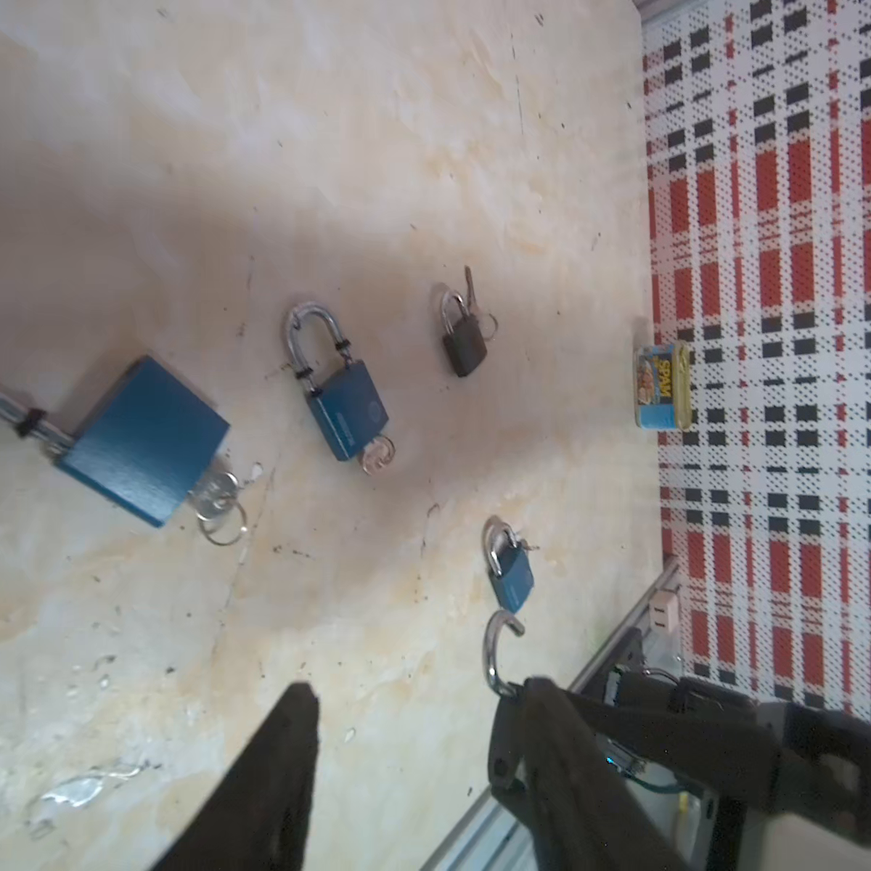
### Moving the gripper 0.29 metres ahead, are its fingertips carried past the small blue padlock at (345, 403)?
Yes.

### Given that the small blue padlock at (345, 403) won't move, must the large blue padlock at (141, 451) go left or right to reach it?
right

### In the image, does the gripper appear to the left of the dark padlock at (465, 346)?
Yes.

